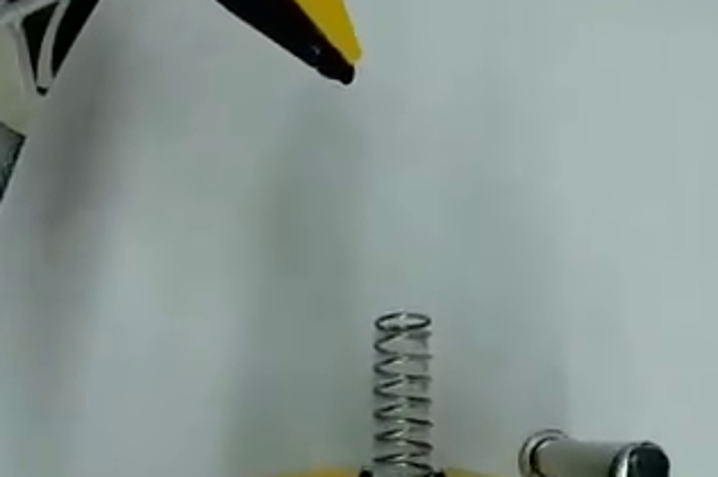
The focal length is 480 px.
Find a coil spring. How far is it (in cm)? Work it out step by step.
Position in the image: (403, 396)
Opposite edges: (373, 409), (430, 409)
Apparent span = 430 - 373 = 57 px
Physical span ≈ 1.6 cm
Distance = focal length × physical span / apparent span = 480 × 1.6 / 57 = 13.5 cm
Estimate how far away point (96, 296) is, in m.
0.144
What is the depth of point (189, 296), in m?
0.144
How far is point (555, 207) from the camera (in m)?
0.155
